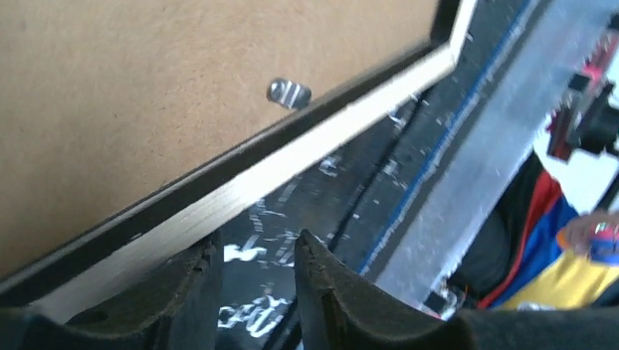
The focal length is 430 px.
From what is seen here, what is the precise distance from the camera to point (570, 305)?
96.8 cm

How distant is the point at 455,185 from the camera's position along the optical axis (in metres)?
0.443

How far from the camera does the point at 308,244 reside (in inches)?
4.99

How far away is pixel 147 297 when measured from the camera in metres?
0.081

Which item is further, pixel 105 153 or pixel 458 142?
pixel 458 142

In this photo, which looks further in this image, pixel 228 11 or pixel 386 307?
pixel 228 11

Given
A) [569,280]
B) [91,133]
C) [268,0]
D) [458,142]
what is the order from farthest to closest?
[569,280]
[458,142]
[268,0]
[91,133]

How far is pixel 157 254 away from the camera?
0.132 m

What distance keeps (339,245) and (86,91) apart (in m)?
0.207

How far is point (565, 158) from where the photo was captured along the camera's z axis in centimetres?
105.6

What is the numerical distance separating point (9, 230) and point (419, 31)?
0.199 meters

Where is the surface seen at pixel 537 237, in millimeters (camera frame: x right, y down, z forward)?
(514, 142, 1028)

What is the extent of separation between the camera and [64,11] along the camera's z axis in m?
0.089

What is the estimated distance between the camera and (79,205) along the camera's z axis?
0.371 feet

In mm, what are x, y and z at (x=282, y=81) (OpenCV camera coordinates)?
(-10, -34, 158)

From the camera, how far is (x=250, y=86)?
0.479ft

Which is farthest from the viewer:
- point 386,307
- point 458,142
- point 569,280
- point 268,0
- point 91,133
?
point 569,280

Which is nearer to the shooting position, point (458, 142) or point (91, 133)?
point (91, 133)

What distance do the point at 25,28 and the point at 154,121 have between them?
0.043 meters

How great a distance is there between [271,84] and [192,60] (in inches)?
1.50

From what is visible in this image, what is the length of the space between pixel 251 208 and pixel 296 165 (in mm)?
25

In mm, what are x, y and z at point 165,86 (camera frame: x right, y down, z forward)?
(-41, -25, 119)
